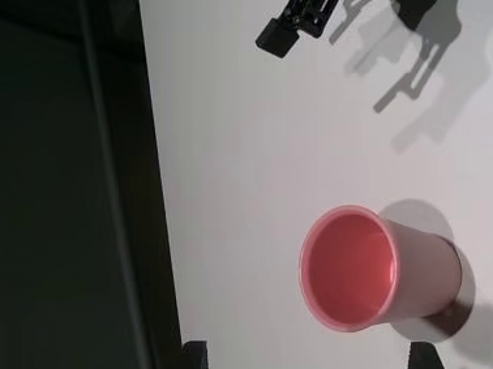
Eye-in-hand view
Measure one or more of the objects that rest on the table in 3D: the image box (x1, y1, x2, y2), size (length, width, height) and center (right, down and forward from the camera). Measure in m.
- pink cup: [300, 206, 462, 332], [0.066, 0.065, 0.084], [0.085, 0.052, 0.297] m

